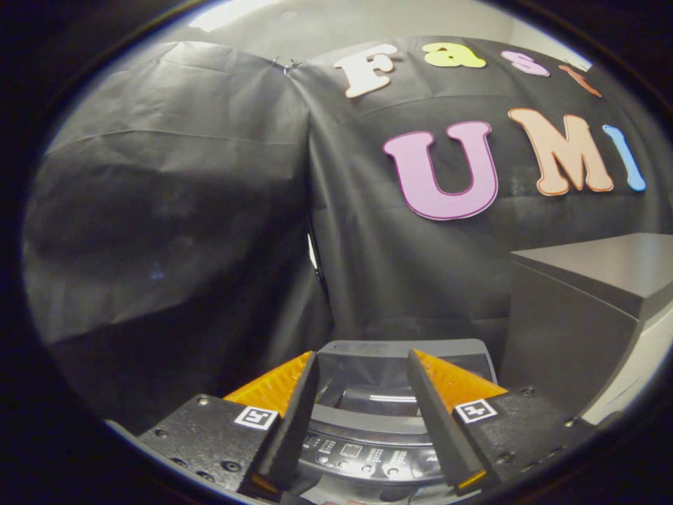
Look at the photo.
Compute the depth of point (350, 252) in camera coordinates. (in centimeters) Around 59 cm.
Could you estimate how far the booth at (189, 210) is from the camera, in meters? Around 0.35 m.
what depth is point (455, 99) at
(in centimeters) Around 38 cm.
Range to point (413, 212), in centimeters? Around 52 cm.
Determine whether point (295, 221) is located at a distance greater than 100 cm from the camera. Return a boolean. False
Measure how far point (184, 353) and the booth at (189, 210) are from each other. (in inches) Around 12 in.
